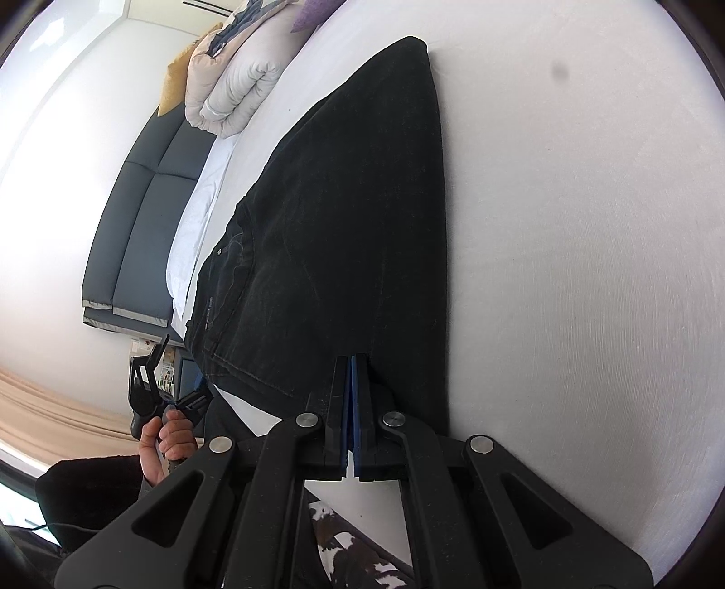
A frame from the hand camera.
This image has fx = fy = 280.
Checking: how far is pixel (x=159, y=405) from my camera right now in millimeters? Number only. 276
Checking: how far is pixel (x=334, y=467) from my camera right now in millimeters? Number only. 65
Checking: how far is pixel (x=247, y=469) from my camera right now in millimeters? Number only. 63
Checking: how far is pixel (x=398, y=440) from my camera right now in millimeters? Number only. 72
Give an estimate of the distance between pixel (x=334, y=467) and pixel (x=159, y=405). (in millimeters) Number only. 337
